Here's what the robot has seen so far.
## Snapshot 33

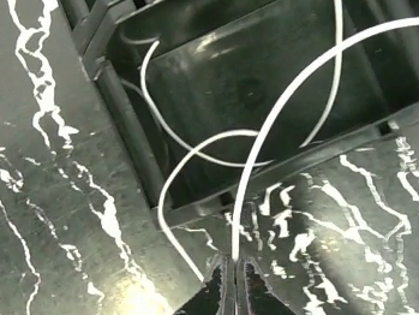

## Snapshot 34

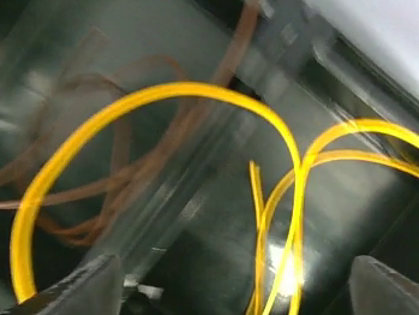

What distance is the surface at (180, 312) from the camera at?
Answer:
25.6 centimetres
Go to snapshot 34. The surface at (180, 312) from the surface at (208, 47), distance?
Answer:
14.3 centimetres
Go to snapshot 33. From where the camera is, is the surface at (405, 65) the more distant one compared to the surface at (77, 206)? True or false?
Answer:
false
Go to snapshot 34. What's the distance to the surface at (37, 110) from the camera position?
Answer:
25.3 centimetres
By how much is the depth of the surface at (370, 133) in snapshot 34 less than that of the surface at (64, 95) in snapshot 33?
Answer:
10.0 centimetres
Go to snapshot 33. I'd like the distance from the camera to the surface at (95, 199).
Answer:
34.0 centimetres
